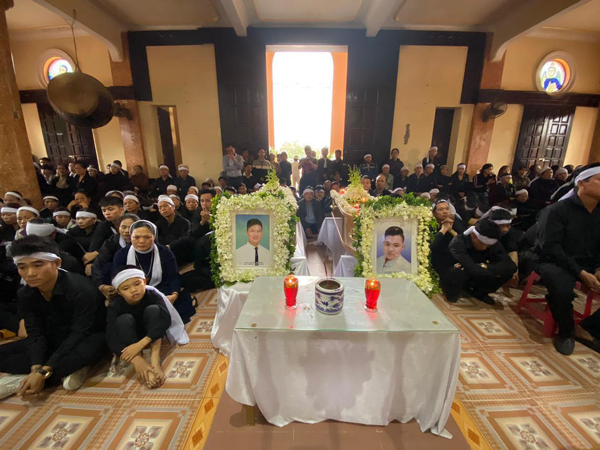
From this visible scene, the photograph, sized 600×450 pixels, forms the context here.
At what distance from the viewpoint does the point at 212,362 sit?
2752 millimetres

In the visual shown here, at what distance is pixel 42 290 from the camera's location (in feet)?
7.86

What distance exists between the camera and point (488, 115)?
28.0 feet

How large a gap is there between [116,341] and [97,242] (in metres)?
1.89

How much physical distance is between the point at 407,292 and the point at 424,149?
8.14 metres

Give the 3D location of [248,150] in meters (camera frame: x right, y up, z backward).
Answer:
(-1.64, 2.36, -8.82)

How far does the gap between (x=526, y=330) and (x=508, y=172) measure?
6.42 meters

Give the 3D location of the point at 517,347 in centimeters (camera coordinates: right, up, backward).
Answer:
(233, -132, -297)

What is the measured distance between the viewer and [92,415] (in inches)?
86.5

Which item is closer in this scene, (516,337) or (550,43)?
(516,337)

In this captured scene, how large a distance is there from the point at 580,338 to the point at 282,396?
345cm

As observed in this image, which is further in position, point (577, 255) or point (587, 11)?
point (587, 11)

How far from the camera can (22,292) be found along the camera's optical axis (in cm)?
236

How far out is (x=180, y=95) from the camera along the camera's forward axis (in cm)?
859

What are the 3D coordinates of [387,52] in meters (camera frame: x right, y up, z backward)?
(2.59, 5.08, -8.17)

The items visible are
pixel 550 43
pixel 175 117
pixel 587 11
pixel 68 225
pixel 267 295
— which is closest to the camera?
pixel 267 295

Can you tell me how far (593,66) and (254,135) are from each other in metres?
11.1

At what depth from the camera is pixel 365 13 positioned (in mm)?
7242

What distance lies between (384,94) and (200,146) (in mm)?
6035

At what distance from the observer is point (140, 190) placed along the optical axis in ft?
27.3

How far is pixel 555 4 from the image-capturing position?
6.04 meters

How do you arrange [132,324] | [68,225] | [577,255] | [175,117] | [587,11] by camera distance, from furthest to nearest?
[175,117] > [587,11] > [68,225] > [577,255] > [132,324]

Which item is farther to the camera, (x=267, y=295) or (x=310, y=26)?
(x=310, y=26)
